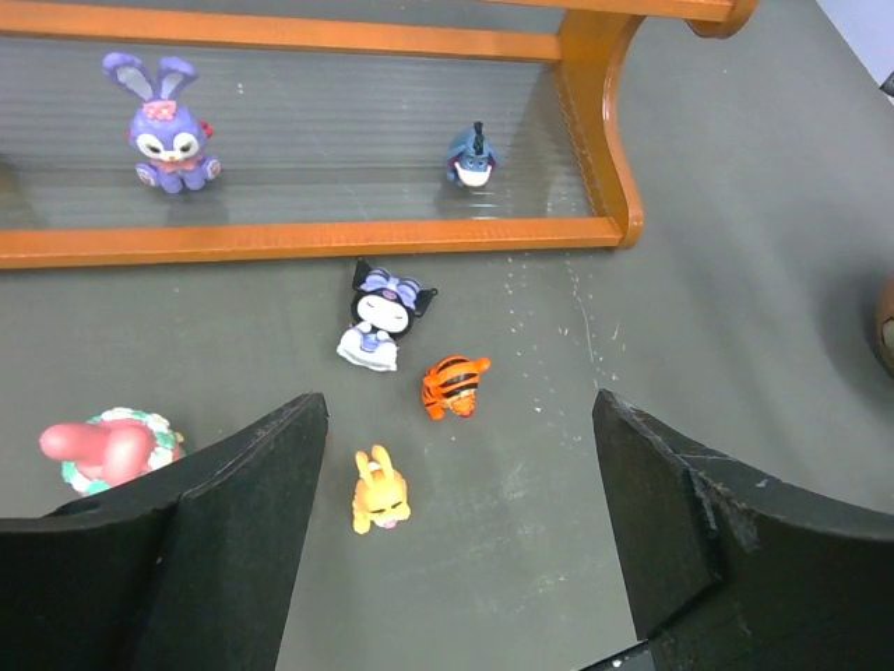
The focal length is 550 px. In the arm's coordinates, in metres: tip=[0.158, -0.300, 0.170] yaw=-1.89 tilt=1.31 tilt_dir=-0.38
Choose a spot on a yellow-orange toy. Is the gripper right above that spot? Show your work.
Yellow-orange toy: pixel (380, 503)
Going straight down, the gripper lands at: (402, 481)
Error right in the picture: about -0.010 m
Error up in the picture: about -0.011 m
Picture right, in the arm's axes = (cos(yaw), sin(yaw)) = (cos(-1.89), sin(-1.89)) = (-0.314, -0.949)
Picture up, in the arm's axes = (-sin(yaw), cos(yaw)) = (0.949, -0.314)
Move = error right * picture right + error up * picture up = -0.010 * (-0.314, -0.949) + (-0.011) * (0.949, -0.314) = (-0.007, 0.013) m
New position = tip + move = (0.158, -0.300) + (-0.007, 0.013) = (0.151, -0.287) m
Length of the move = sqrt((-0.007)^2 + 0.013^2) = 0.015 m
Lined up (within 0.02 m)? 0.015 < 0.02, so yes
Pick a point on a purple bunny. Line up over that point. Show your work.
Purple bunny: pixel (165, 133)
Going straight down, the gripper lands at: (402, 481)
Error right in the picture: about -0.134 m
Error up in the picture: about 0.165 m
Picture right, in the arm's axes = (cos(yaw), sin(yaw)) = (cos(-1.89), sin(-1.89)) = (-0.314, -0.949)
Picture up, in the arm's axes = (-sin(yaw), cos(yaw)) = (0.949, -0.314)
Move = error right * picture right + error up * picture up = -0.134 * (-0.314, -0.949) + 0.165 * (0.949, -0.314) = (0.199, 0.075) m
New position = tip + move = (0.158, -0.300) + (0.199, 0.075) = (0.357, -0.225) m
Length of the move = sqrt(0.199^2 + 0.075^2) = 0.213 m
Lined up before the move (within 0.02 m)? 0.213 >= 0.02, so no
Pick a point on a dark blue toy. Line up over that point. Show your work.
Dark blue toy: pixel (472, 160)
Going straight down, the gripper lands at: (402, 481)
Error right in the picture: about 0.031 m
Error up in the picture: about 0.188 m
Picture right, in the arm's axes = (cos(yaw), sin(yaw)) = (cos(-1.89), sin(-1.89)) = (-0.314, -0.949)
Picture up, in the arm's axes = (-sin(yaw), cos(yaw)) = (0.949, -0.314)
Move = error right * picture right + error up * picture up = 0.031 * (-0.314, -0.949) + 0.188 * (0.949, -0.314) = (0.169, -0.088) m
New position = tip + move = (0.158, -0.300) + (0.169, -0.088) = (0.327, -0.388) m
Length of the move = sqrt(0.169^2 + (-0.088)^2) = 0.191 m
Lined up before the move (within 0.02 m)? 0.191 >= 0.02, so no
